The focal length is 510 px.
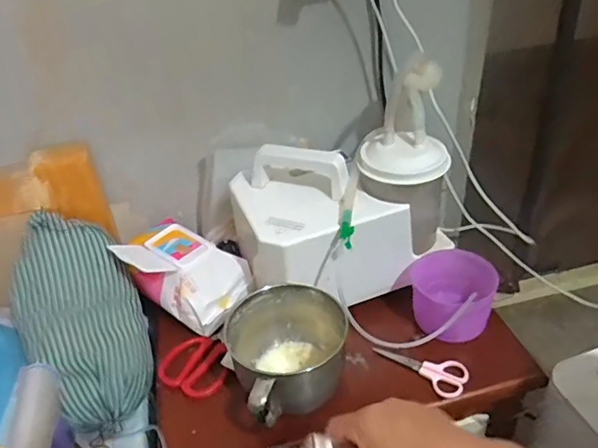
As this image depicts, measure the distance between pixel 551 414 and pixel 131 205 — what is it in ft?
2.13

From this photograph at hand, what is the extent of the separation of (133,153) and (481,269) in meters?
0.55

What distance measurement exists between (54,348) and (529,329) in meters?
1.02

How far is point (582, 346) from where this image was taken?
112.3 centimetres

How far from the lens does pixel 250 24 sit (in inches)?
30.34

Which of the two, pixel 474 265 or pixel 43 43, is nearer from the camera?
pixel 474 265

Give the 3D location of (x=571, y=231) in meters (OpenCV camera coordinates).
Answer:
(0.730, 0.021, 1.374)

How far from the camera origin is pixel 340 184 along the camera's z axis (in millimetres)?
656

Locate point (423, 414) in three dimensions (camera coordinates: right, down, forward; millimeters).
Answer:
(92, 139, 375)

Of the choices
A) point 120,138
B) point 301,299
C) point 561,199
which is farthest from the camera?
point 561,199

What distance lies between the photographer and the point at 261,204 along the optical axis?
2.211 feet

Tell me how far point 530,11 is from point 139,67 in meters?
0.71

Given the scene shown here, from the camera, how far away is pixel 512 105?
1011 millimetres

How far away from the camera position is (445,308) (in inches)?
24.93

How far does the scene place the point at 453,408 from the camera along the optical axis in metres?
0.60

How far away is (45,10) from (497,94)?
2.647 feet

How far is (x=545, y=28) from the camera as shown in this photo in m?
0.92

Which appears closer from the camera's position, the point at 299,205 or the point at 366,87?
the point at 299,205

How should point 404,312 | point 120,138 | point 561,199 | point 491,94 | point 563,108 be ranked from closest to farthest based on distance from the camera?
point 404,312
point 120,138
point 491,94
point 563,108
point 561,199

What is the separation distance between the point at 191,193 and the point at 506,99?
64.1 centimetres

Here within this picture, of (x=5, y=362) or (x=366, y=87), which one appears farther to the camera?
(x=366, y=87)

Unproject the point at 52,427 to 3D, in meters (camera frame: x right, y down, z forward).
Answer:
(-0.216, 0.179, 0.449)

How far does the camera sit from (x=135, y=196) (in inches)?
32.12
